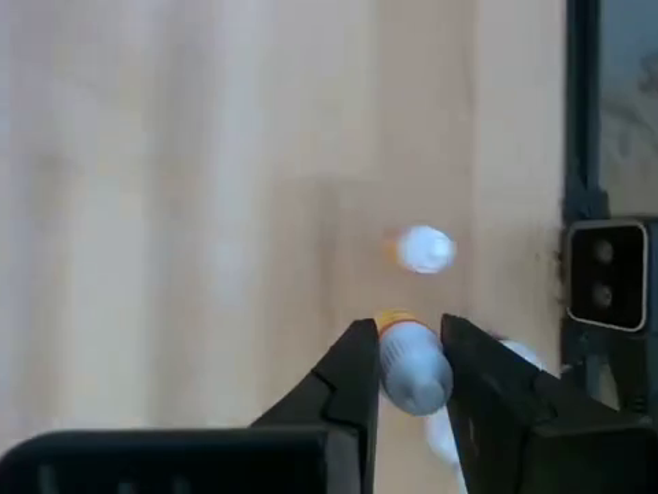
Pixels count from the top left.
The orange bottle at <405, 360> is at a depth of 8.9 centimeters.
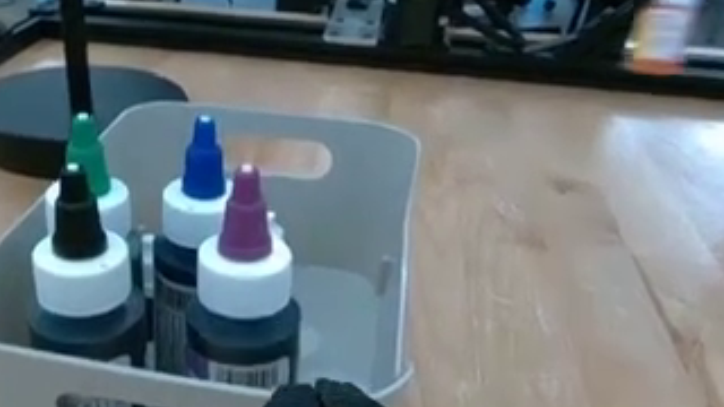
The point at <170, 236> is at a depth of 23.3 centimeters.
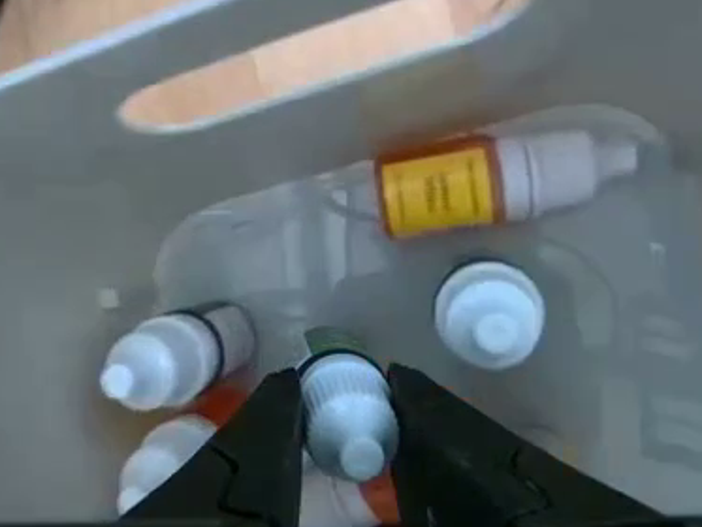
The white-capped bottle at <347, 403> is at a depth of 8.8 centimeters.
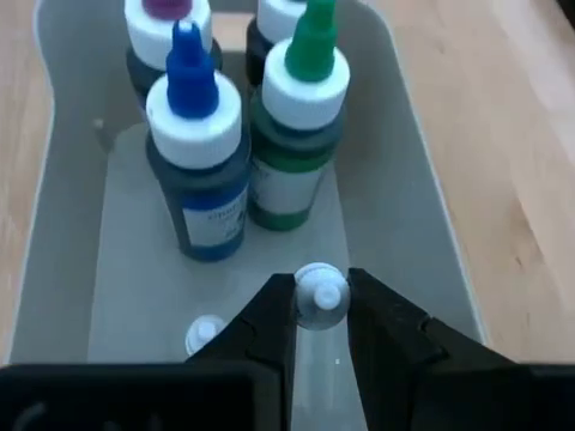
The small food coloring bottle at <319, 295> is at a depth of 9.0 centimeters.
